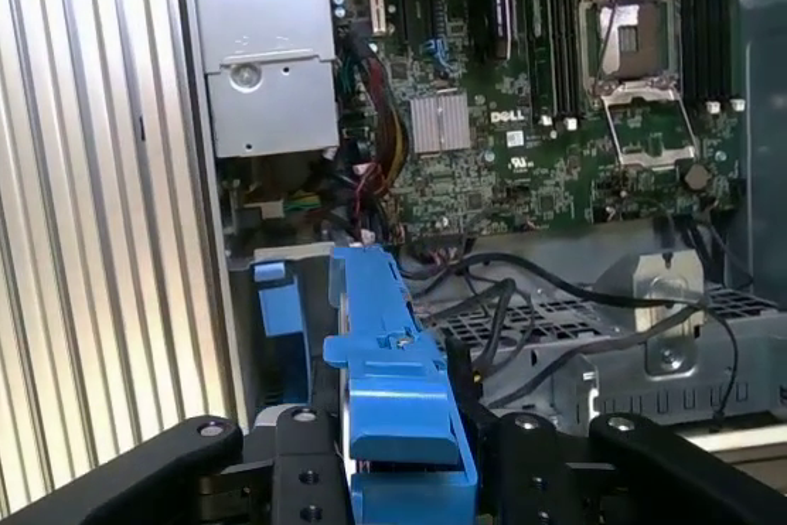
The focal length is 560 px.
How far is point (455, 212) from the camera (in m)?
0.458
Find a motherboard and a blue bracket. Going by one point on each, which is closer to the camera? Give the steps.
Motherboard: pixel (540, 3), depth ≈ 43.7 cm
Blue bracket: pixel (275, 279), depth ≈ 30.7 cm
Depths: 30.7 < 43.7
Answer: blue bracket
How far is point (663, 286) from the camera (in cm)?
37.9
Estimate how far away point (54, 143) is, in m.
0.470
